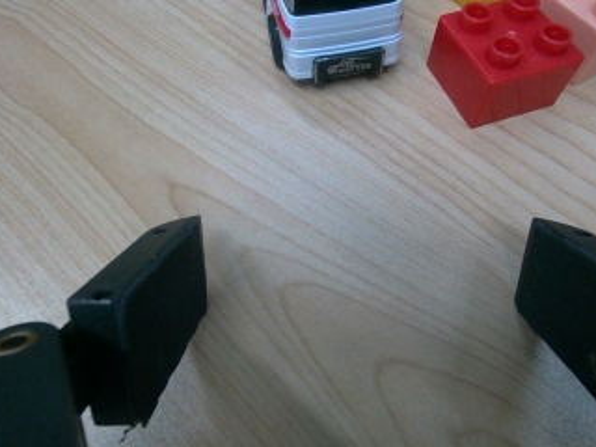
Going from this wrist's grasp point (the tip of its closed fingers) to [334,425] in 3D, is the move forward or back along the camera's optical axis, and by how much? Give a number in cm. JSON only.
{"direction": "back", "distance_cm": 2.3}

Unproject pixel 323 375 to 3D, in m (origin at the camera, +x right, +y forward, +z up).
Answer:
(0.006, 0.094, -0.035)

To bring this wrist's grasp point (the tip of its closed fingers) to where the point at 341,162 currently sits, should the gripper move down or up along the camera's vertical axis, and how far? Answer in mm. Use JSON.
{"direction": "up", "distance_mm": 25}

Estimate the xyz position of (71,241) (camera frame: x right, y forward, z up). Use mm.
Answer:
(-62, 114, -5)

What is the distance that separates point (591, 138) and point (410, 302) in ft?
0.27

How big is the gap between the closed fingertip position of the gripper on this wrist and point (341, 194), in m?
0.02

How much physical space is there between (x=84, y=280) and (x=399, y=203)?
8.7cm

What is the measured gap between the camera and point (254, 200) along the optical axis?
11.7 centimetres

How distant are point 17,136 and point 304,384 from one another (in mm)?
118

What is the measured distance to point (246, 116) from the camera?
0.13 meters

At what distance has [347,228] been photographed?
11.1 cm

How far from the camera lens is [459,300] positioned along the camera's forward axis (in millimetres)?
100

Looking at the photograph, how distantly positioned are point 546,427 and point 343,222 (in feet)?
0.22

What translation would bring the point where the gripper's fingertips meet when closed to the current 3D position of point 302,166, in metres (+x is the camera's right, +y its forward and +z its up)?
(-0.014, 0.010, 0.023)

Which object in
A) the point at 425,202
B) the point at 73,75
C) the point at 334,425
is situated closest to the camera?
the point at 334,425

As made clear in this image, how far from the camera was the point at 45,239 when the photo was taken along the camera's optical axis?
11.5 centimetres

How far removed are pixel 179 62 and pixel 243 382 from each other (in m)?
0.11

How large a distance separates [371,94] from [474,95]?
1.28 inches

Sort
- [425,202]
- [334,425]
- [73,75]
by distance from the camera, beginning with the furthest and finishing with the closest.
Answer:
[73,75], [425,202], [334,425]

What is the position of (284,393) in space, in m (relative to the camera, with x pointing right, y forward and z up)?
(-0.003, 0.092, -0.039)

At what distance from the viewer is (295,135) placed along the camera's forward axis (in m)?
0.13

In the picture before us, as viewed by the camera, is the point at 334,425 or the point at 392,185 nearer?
the point at 334,425

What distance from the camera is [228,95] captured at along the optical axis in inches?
5.37

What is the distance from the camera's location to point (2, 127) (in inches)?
5.31

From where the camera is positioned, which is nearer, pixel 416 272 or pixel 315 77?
pixel 416 272

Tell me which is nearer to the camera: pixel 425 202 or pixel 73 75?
pixel 425 202

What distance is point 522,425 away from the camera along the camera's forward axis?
86 mm
